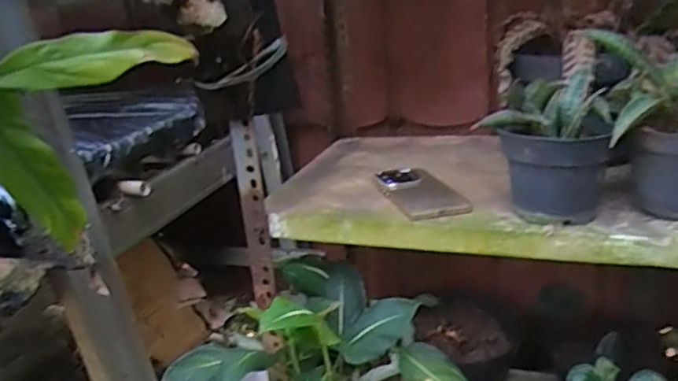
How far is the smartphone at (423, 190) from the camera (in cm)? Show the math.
Opposite edges: (374, 175), (472, 209)
Physical span across the view ≈ 13.4 cm
Apparent span = sqrt((472 - 374)^2 + (209 - 175)^2) = 104 px
Focal length ≈ 560 px
Depth = focal length * physical span / apparent span = 560 * 13.4 / 104 = 72.2 cm
